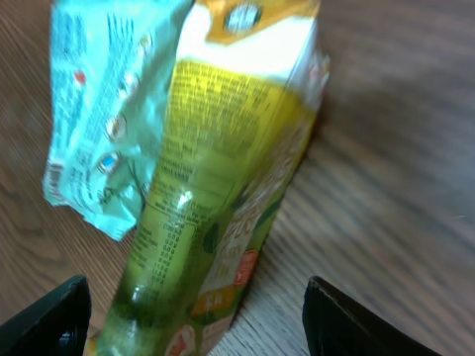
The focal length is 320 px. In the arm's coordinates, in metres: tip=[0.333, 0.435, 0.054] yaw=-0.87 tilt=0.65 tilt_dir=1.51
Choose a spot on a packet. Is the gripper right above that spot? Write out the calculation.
Packet: at (113, 36)
Going straight down, the gripper lands at: (214, 281)
Gap right in the image ≈ -0.061 m
Gap up in the image ≈ 0.101 m
Image right, in the arm's axes = (cos(yaw), sin(yaw)) = (cos(-0.87), sin(-0.87)) = (0.645, -0.764)
Image up, in the arm's axes = (-sin(yaw), cos(yaw)) = (0.764, 0.645)
Move = gap right · image right + gap up · image up = -0.061 · (0.645, -0.764) + 0.101 · (0.764, 0.645) = (0.038, 0.112) m
Goal = tip + move = (0.333, 0.435) + (0.038, 0.112) = (0.371, 0.547) m
Length of the move = √(0.038² + 0.112²) = 0.118 m
Lined up (within 0.02 m)? 0.118 ≥ 0.02, so no
